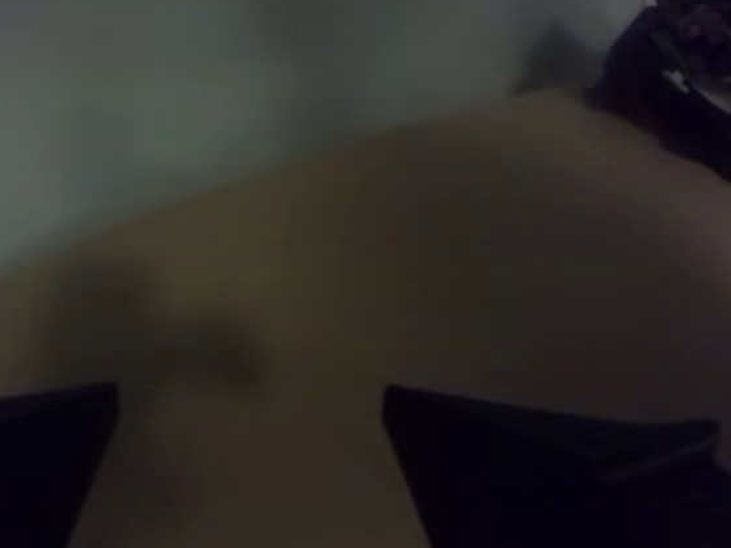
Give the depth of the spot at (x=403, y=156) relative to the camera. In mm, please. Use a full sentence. Measured from the camera, the spot at (x=403, y=156) is 532 millimeters away.
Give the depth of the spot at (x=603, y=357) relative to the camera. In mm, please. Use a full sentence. Measured from the camera, the spot at (x=603, y=357) is 299 millimeters away.
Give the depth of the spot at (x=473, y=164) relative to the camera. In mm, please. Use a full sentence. Measured from the camera, the spot at (x=473, y=164) is 505 millimeters away.
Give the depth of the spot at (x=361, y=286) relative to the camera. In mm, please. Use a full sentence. Measured from the camera, the spot at (x=361, y=286) is 370 millimeters away.
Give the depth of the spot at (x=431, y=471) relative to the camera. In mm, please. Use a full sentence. Measured from the camera, the spot at (x=431, y=471) is 87 millimeters away.
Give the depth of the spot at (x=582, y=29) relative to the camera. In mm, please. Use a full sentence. Measured from the camera, the spot at (x=582, y=29) is 807 millimeters away.
